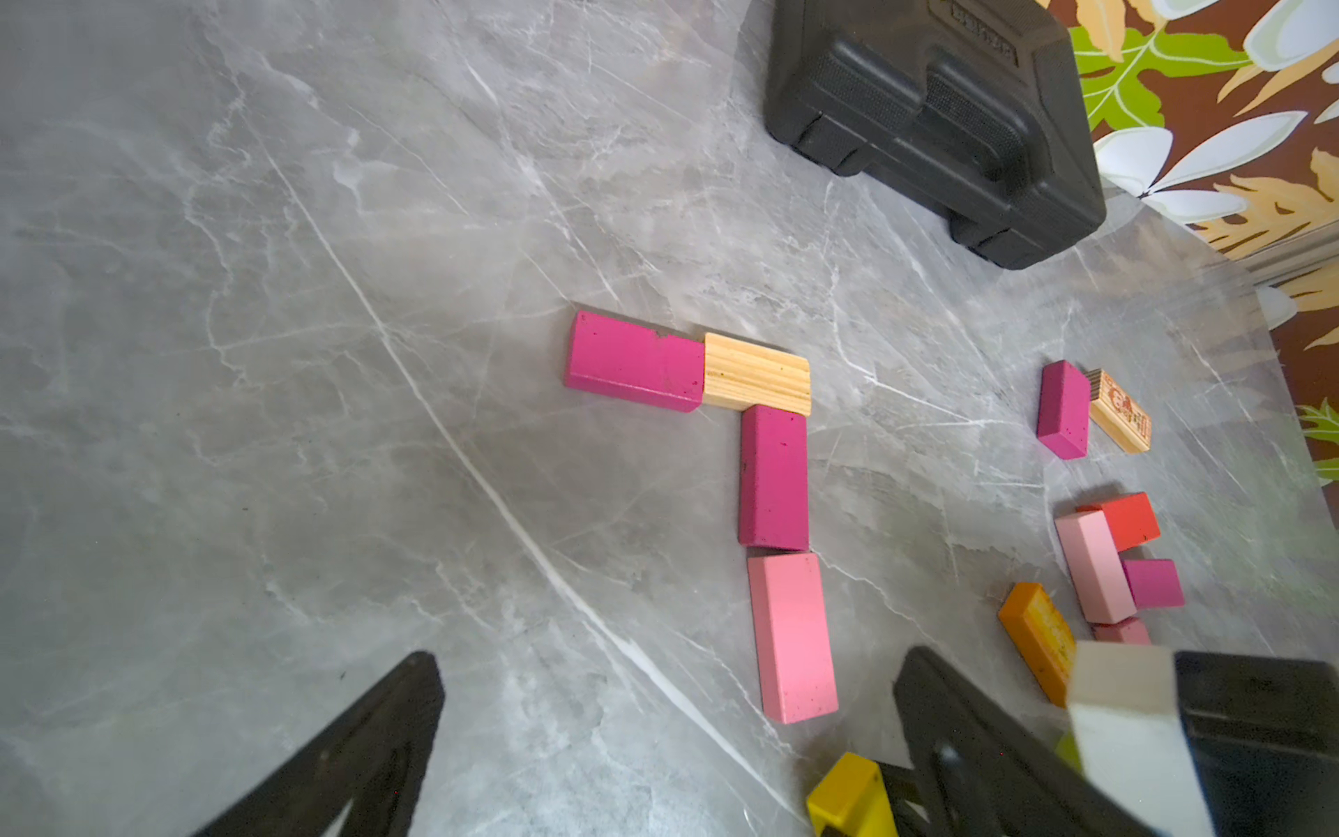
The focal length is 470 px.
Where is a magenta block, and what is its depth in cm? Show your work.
Position in the image: (772, 475)
Edges: (774, 408), (774, 549)
Size in pixels = 549 - 408 = 141 px
Actual size ~ 6.0 cm
Depth = focal length * actual size / size in pixels = 470 * 6.0 / 141 = 20.0 cm
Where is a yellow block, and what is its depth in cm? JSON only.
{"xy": [847, 794], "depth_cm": 18.2}
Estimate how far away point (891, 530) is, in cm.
25.1
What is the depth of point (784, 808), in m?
0.19
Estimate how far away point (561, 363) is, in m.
0.20
